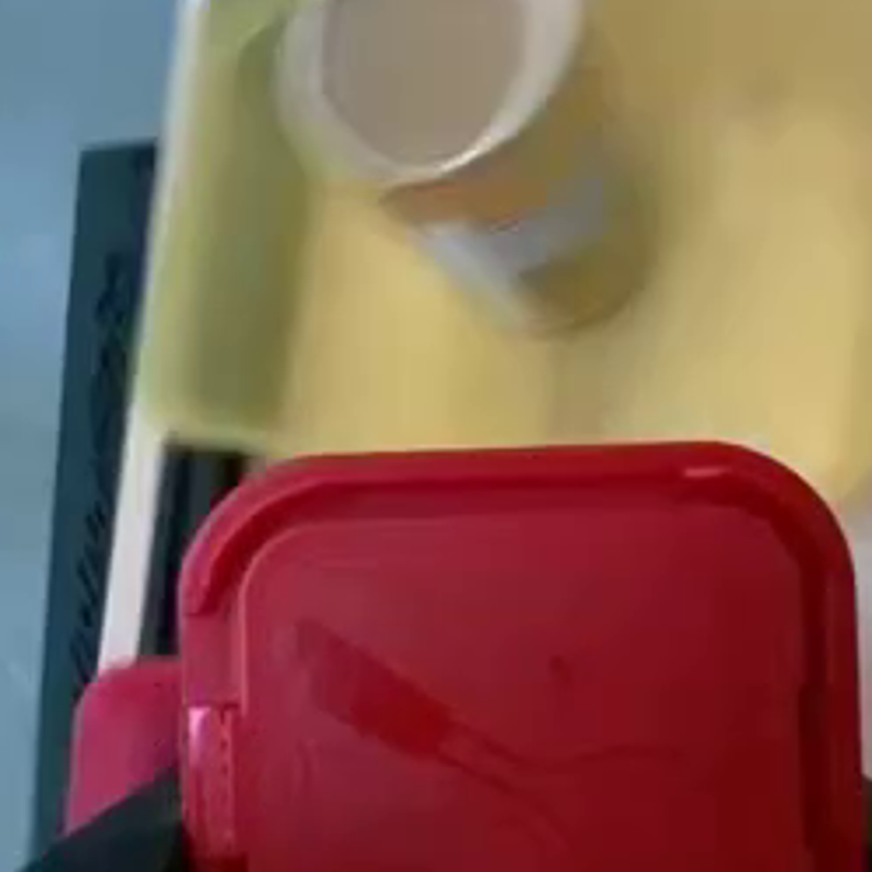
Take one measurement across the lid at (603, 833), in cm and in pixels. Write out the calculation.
Physical size ≈ 4.6 cm
Endpoints: (195, 849), (860, 824)
Apparent size = √((860 − 195)² + (849 − 824)²) = 665 px
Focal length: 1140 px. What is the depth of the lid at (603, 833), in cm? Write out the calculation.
Distance from the camera = focal length × physical size ÷ apparent size = 1140 × 4.6 ÷ 665 = 7.9 cm
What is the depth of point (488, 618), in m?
0.079
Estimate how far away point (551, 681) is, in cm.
7.8
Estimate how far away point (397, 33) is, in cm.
22.7
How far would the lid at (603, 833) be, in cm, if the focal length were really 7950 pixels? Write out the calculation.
Distance from the camera = focal length × physical size ÷ apparent size = 7950 × 4.6 ÷ 665 = 55.0 cm
